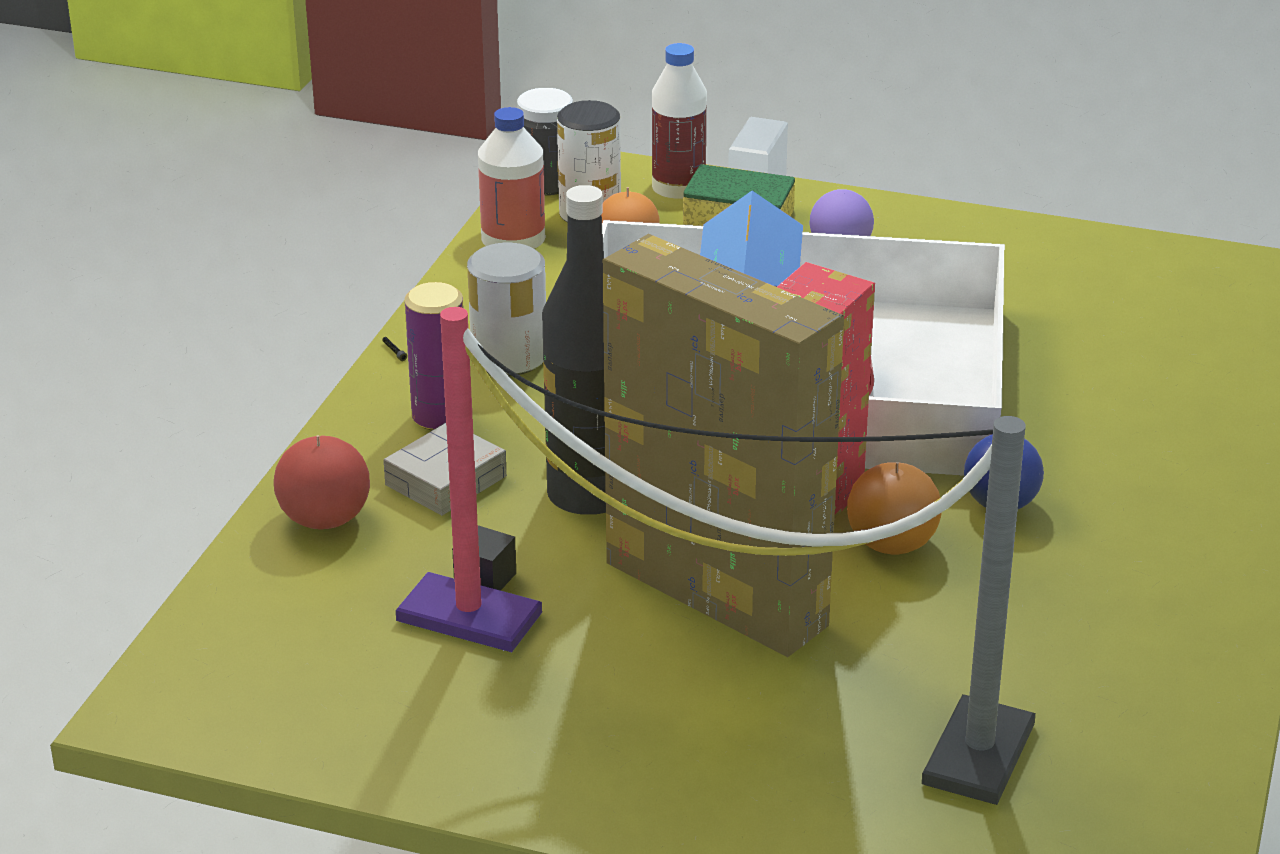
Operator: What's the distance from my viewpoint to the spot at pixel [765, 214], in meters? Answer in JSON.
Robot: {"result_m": 2.39}
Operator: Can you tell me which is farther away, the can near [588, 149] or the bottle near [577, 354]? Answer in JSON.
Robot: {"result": "can"}
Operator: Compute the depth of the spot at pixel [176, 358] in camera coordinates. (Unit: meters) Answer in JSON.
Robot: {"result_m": 3.96}
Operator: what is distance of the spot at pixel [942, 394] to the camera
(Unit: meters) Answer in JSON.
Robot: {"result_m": 2.38}
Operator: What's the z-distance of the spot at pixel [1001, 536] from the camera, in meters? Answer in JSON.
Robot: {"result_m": 1.82}
